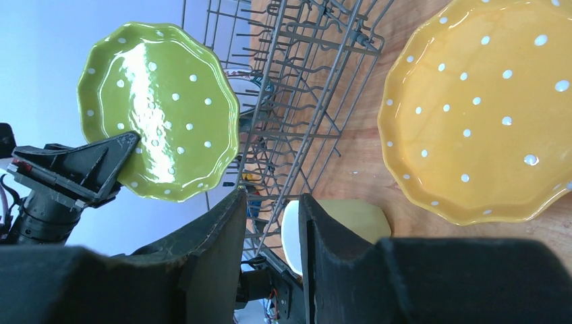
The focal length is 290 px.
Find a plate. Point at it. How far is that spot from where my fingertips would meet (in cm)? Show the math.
Where the fingertips would meet: pixel (271, 195), depth ≈ 14.9 cm
Plate: pixel (156, 91), depth ≈ 32.3 cm
Ahead = object depth - fingertip depth = 32.3 - 14.9 = 17.4 cm
Right of the fingertips ≈ -13.6 cm
Down from the fingertips ≈ -9.5 cm
Distance = sqrt(ahead^2 + right^2 + down^2) = sqrt(17.4^2 + (-13.6)^2 + (-9.5)^2) = 24.0 cm
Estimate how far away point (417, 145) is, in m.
0.30
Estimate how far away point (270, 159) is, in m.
0.66
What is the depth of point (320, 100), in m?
0.40
